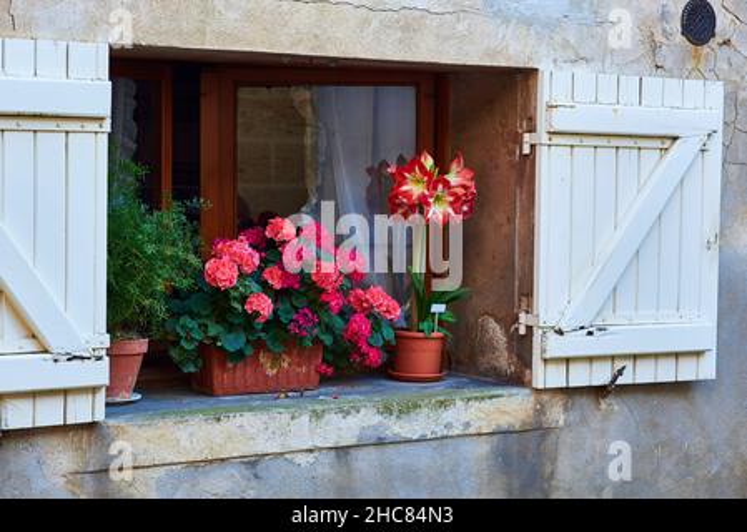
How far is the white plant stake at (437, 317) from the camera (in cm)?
524.6
